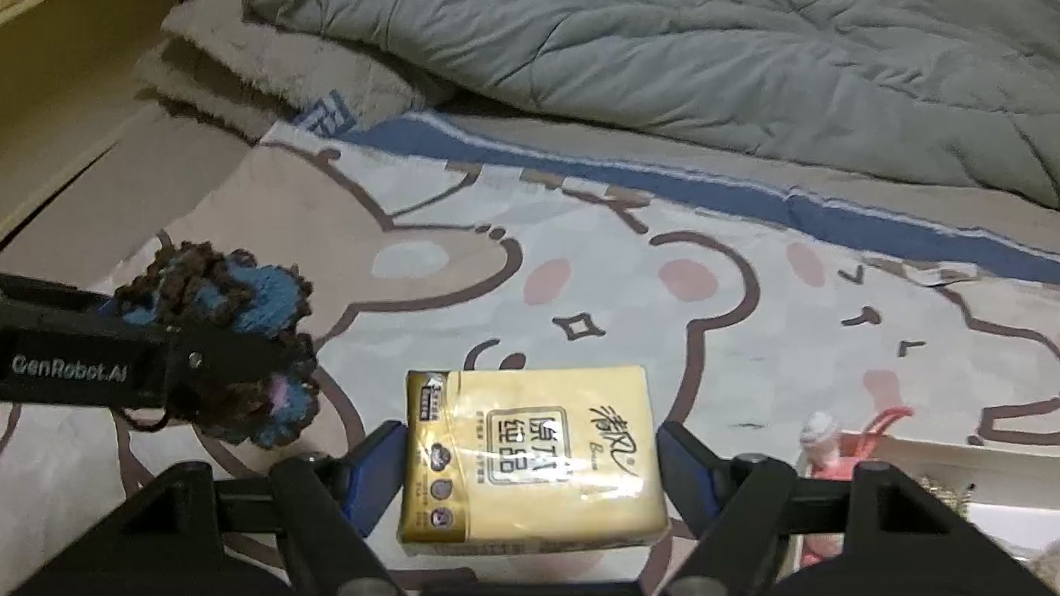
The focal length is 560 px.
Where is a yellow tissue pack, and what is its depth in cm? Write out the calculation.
Pixel: (518, 461)
Endpoints: (406, 464), (656, 458)
Span in the image = √((656 - 406)² + (464 - 458)²) = 250 px
Actual span ≈ 6.0 cm
Depth = focal length × actual span / span in the image = 560 × 6.0 / 250 = 13.4 cm
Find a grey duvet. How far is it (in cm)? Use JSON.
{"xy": [887, 56], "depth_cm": 55.3}
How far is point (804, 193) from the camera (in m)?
0.508
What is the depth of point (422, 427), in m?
0.133
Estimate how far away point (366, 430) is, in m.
0.329
